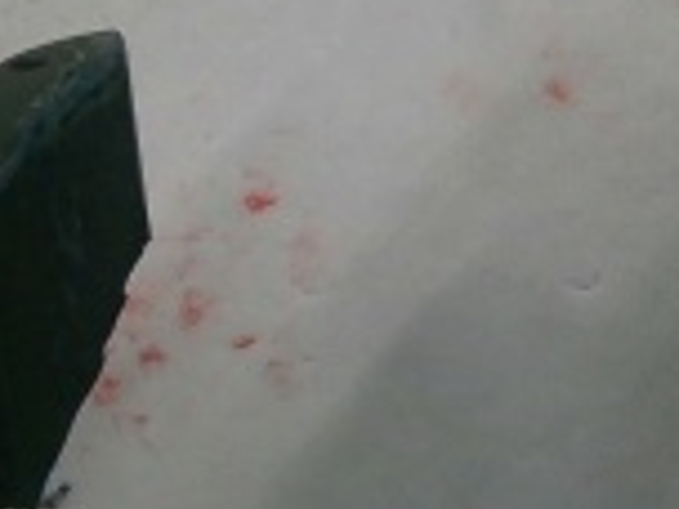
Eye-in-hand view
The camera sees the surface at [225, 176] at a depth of 14.5 centimetres.
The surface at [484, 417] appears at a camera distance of 12.1 centimetres.
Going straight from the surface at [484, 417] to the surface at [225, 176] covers 5.3 centimetres.
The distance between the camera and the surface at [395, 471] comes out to 12.1 centimetres.
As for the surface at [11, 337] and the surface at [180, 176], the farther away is the surface at [180, 176].
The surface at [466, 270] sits 12.9 centimetres from the camera.
